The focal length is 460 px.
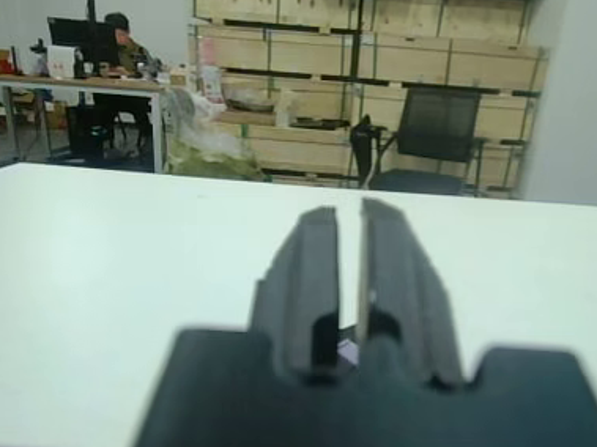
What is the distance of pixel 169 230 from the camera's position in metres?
0.501

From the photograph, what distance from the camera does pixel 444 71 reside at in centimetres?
280.7

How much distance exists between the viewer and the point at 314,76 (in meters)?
3.048

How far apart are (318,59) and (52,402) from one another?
3007mm

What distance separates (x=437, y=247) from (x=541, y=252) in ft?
0.375

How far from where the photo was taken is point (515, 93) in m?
2.718

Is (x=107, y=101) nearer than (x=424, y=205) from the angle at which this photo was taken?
No

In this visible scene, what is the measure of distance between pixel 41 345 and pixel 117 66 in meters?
3.478

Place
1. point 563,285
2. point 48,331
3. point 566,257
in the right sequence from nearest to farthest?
point 48,331 < point 563,285 < point 566,257

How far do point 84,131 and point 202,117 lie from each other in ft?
4.190

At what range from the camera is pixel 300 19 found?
9.782 feet

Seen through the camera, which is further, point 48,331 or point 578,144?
point 578,144

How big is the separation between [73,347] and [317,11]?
118.66 inches

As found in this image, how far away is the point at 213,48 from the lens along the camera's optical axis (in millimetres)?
3062

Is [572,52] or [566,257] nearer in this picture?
[566,257]

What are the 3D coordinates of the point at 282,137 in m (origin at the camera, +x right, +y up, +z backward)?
(-0.093, 0.525, -2.914)

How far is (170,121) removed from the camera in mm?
2765

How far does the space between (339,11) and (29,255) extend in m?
2.896

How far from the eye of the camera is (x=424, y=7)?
293.5 cm

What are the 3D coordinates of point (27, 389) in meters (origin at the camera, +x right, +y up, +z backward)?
(-0.143, -0.089, -0.257)

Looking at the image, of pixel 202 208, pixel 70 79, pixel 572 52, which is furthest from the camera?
pixel 70 79

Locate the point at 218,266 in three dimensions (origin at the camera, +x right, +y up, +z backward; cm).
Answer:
(-6.9, -3.8, -41.2)

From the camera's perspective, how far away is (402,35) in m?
2.876
